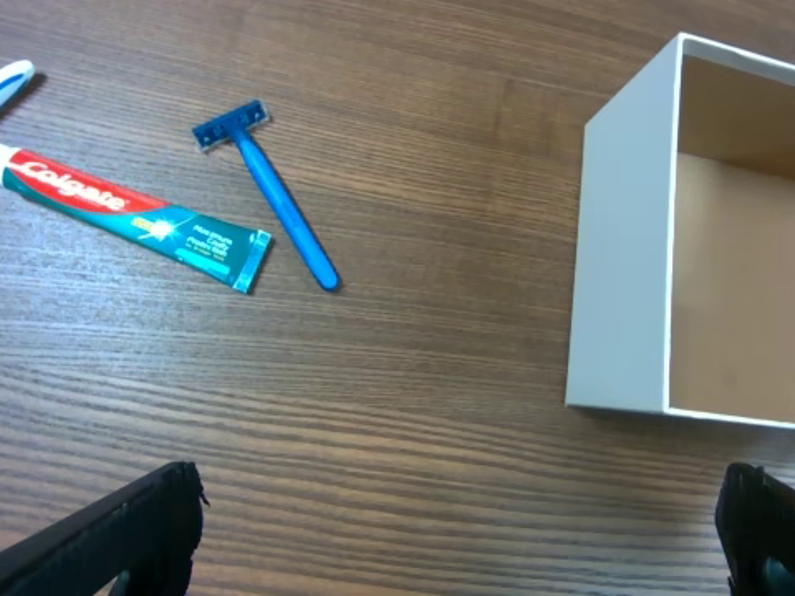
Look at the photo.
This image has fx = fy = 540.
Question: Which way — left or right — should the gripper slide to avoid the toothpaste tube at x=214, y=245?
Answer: right

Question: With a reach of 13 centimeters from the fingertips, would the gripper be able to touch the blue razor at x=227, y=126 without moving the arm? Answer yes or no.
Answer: no

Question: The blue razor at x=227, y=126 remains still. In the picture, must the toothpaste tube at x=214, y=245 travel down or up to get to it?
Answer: up

